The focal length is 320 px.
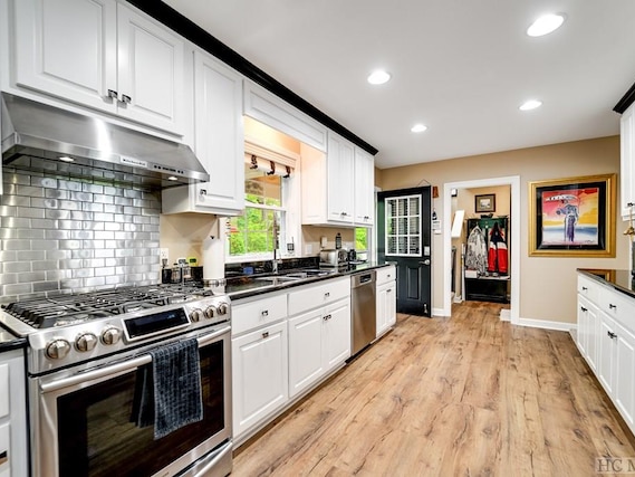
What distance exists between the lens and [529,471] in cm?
173

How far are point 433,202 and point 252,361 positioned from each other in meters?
4.10

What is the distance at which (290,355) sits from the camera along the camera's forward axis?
2.23m

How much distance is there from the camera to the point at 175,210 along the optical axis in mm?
1996

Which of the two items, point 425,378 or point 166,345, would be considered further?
point 425,378

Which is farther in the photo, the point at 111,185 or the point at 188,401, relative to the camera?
the point at 111,185

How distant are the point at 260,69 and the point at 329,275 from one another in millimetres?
1684

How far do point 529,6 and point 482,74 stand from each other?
74 centimetres

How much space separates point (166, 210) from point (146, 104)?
648 millimetres

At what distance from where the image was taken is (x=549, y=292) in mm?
4399

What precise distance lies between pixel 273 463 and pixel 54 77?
215cm

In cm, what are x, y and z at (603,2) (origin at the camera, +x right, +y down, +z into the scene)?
(153, -127, 176)

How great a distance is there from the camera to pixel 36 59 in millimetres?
1281

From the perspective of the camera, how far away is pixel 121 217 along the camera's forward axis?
1867 mm

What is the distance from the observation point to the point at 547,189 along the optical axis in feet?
14.4

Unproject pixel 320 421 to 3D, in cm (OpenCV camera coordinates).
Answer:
(2, 124, 218)

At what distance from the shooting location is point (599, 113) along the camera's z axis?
329 cm

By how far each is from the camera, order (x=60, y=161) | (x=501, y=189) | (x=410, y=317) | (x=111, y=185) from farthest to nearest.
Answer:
(x=501, y=189), (x=410, y=317), (x=111, y=185), (x=60, y=161)

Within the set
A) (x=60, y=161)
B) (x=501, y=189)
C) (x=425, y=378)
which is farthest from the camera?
(x=501, y=189)

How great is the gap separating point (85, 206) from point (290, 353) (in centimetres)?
154

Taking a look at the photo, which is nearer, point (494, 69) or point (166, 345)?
point (166, 345)

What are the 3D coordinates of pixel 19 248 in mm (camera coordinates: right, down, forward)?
(-1409, 48, 1494)

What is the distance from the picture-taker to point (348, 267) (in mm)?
3480
